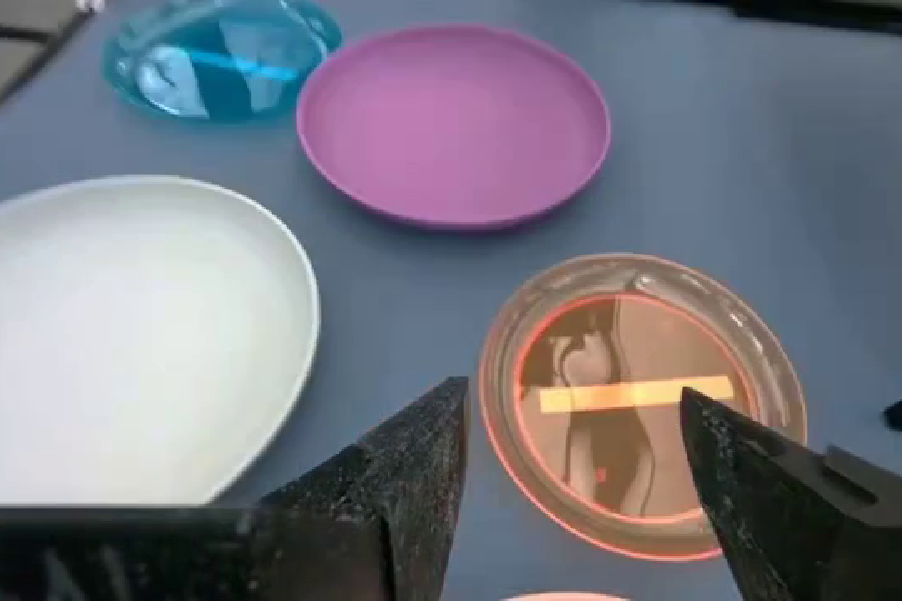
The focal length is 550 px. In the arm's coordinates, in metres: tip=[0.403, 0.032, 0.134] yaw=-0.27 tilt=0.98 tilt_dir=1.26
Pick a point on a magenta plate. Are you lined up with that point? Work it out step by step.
Magenta plate: at (455, 116)
Going straight down, the gripper lands at: (520, 548)
Error right in the picture ≈ -0.043 m
Error up in the picture ≈ 0.265 m
Picture right, in the arm's axes = (cos(yaw), sin(yaw)) = (cos(-0.27), sin(-0.27)) = (0.964, -0.267)
Picture up, in the arm's axes = (-sin(yaw), cos(yaw)) = (0.267, 0.964)
Move = error right × picture right + error up × picture up = -0.043 × (0.964, -0.267) + 0.265 × (0.267, 0.964) = (0.029, 0.267) m
Target = tip + move = (0.403, 0.032) + (0.029, 0.267) = (0.432, 0.299) m
Length of the move = √(0.029² + 0.267²) = 0.269 m
Lined up (within 0.02 m)? 0.269 ≥ 0.02, so no
